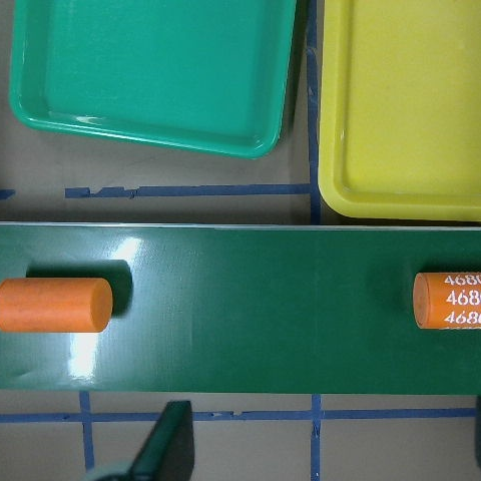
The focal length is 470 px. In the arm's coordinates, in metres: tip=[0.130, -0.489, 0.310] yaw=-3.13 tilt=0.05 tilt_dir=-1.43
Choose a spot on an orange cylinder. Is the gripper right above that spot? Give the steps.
Orange cylinder: at (449, 300)
Where the gripper would land: (313, 289)
Offset right in the picture ≈ 0.108 m
Offset up in the picture ≈ -0.006 m
Picture right, in the arm's axes = (cos(yaw), sin(yaw)) = (cos(-3.13), sin(-3.13)) = (-1.000, -0.012)
Picture up, in the arm's axes = (-sin(yaw), cos(yaw)) = (0.012, -1.000)
Move = offset right * picture right + offset up * picture up = 0.108 * (-1.000, -0.012) + (-0.006) * (0.012, -1.000) = (-0.108, 0.005) m
Goal = tip + move = (0.130, -0.489) + (-0.108, 0.005) = (0.022, -0.484) m
Distance to move = sqrt((-0.108)^2 + 0.005^2) = 0.108 m
Lined up (within 0.02 m)? 0.108 >= 0.02, so no
